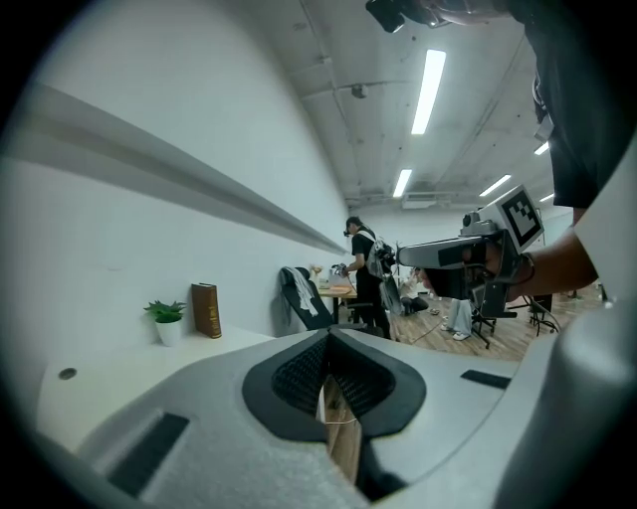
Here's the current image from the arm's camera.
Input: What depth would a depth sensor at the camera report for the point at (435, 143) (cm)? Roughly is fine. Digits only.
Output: 226
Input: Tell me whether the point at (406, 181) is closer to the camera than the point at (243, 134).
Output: No.
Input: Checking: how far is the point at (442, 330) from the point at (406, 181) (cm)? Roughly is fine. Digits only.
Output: 304
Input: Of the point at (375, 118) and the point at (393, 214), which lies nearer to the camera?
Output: point at (375, 118)
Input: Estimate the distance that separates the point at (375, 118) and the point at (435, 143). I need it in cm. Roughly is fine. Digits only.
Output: 151
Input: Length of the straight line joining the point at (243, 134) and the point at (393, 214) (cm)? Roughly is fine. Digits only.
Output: 487
